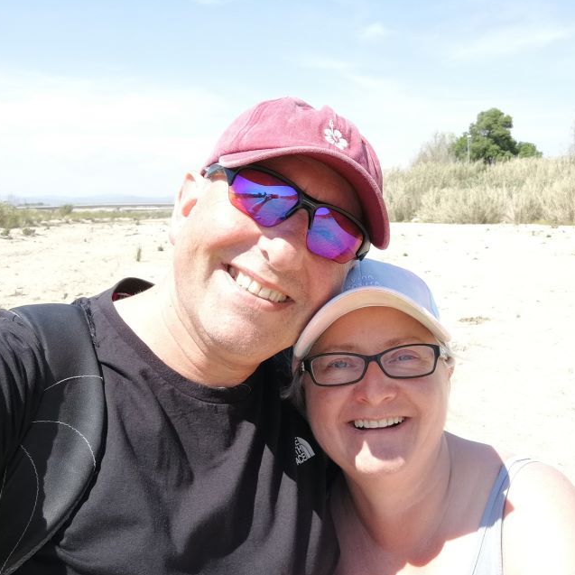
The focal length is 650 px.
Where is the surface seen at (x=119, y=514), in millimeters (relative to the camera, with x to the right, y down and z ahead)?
(-390, 525, 1517)

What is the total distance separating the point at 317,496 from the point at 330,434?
186 millimetres

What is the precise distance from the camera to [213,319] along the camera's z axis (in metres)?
1.85

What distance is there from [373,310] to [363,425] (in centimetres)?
35

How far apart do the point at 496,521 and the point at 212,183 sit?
128 centimetres

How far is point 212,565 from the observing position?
63.5 inches

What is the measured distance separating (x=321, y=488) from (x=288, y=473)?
0.18 metres

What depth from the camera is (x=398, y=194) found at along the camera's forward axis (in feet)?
73.1

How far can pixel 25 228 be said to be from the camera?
2187 centimetres

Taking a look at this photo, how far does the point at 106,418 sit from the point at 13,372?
0.25m

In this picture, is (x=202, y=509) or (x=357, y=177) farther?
(x=357, y=177)

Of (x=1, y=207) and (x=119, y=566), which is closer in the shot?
(x=119, y=566)

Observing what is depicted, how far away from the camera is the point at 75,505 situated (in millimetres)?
1498

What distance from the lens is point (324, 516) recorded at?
193 centimetres

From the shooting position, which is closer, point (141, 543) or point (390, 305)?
point (141, 543)

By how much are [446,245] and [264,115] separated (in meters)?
11.4

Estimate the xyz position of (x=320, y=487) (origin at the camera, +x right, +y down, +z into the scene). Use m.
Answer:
(0.10, 0.61, 1.99)

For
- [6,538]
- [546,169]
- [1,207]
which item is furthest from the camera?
[1,207]

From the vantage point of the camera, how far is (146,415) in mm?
1674

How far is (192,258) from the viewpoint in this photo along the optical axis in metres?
1.92

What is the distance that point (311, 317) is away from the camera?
6.61 ft

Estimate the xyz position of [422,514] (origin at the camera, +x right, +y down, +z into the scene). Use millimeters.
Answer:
(414, 691, 2004)

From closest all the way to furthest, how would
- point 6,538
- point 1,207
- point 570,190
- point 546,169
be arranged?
point 6,538, point 570,190, point 546,169, point 1,207
